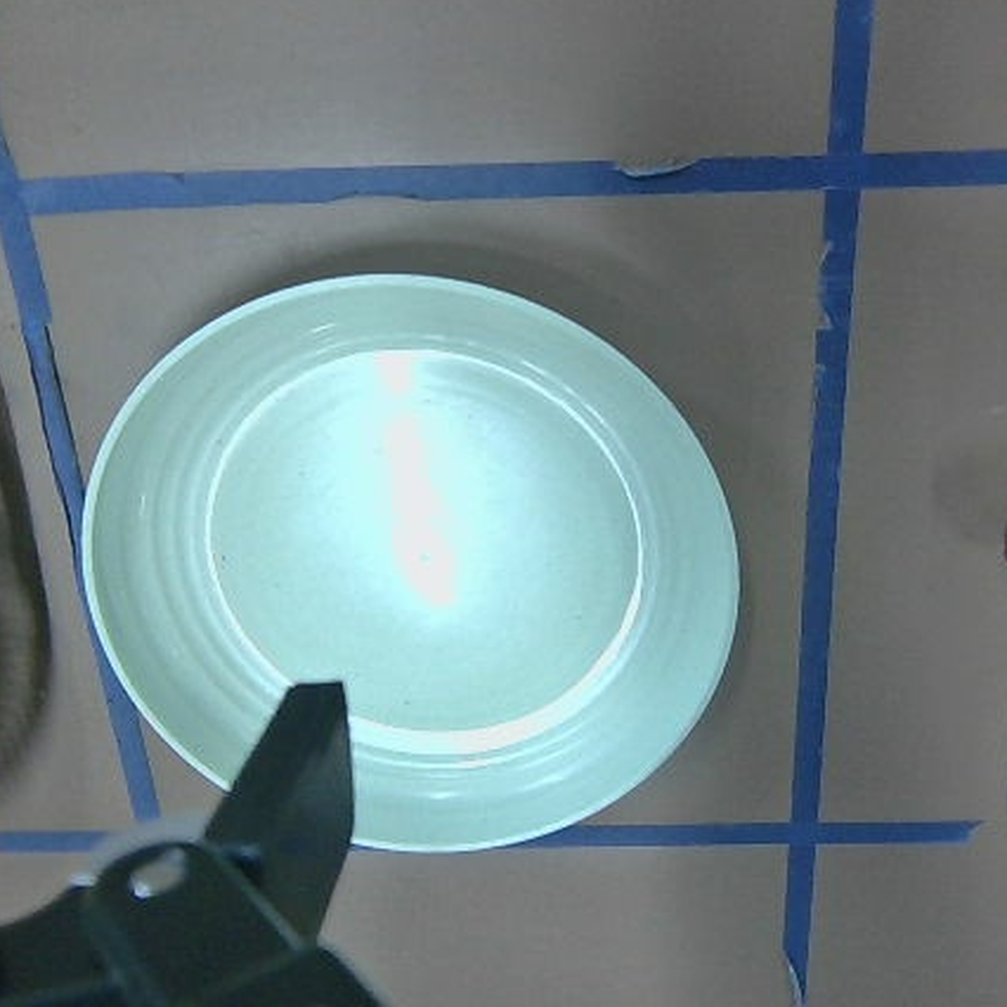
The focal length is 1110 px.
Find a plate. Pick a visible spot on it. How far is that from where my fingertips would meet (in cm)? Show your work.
Where the fingertips would meet: at (679, 705), depth ≈ 15.9 cm
Plate: at (405, 488), depth ≈ 34.0 cm
Forward = object depth - fingertip depth = 34.0 - 15.9 = 18.1 cm
Right of the fingertips ≈ -7.1 cm
Down from the fingertips ≈ -2.3 cm
Straight-line distance = √(forward² + right² + down²) = √(18.1² + (-7.1)² + (-2.3)²) = 19.6 cm
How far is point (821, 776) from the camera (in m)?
0.388
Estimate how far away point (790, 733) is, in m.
0.381
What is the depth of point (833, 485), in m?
0.344
